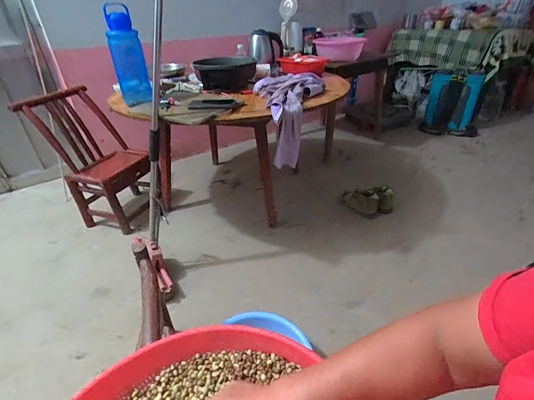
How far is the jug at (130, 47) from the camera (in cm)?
108.8
